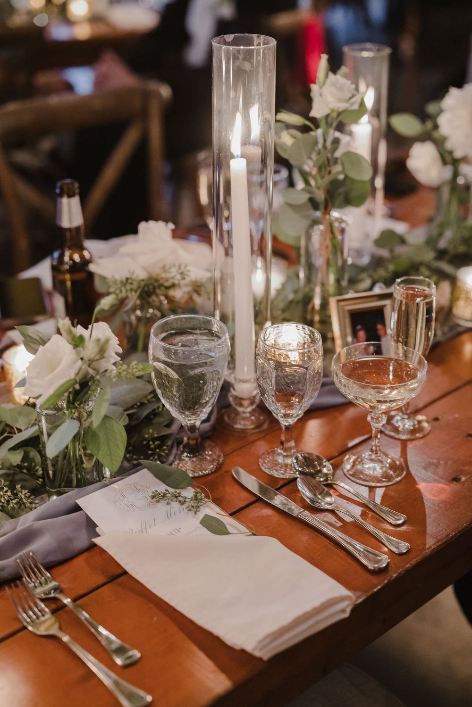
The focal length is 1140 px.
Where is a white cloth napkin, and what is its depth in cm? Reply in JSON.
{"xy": [235, 585], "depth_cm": 97.7}
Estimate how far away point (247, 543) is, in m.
1.01
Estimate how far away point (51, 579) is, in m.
1.00
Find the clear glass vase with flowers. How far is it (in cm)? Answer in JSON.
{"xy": [78, 402], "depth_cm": 104.1}
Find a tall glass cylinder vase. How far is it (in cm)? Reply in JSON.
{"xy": [242, 207], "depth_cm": 117.2}
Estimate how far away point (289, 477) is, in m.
1.13
